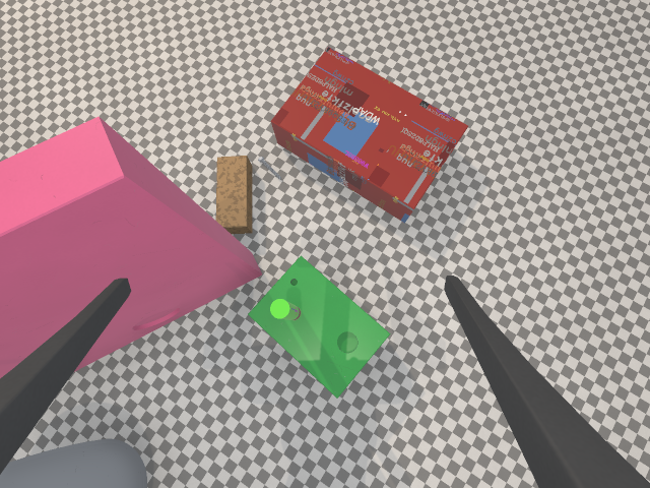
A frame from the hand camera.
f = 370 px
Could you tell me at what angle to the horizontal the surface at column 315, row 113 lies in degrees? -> 0
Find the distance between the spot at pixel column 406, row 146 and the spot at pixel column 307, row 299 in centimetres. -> 14
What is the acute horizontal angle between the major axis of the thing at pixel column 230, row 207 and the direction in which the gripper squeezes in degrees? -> 88
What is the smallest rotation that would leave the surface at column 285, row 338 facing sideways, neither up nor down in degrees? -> 90
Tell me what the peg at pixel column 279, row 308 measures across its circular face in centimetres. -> 1
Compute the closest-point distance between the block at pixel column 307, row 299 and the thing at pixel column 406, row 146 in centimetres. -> 8
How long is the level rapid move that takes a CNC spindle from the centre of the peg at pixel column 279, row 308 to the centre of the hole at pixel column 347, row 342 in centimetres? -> 4
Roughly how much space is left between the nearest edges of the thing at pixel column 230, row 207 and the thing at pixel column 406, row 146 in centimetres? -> 3
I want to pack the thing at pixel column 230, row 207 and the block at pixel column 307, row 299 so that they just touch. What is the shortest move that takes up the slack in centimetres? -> 5
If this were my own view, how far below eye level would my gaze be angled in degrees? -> 77
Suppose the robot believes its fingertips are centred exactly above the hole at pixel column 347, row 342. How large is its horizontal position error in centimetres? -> 3
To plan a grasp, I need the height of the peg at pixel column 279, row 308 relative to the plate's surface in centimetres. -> 7
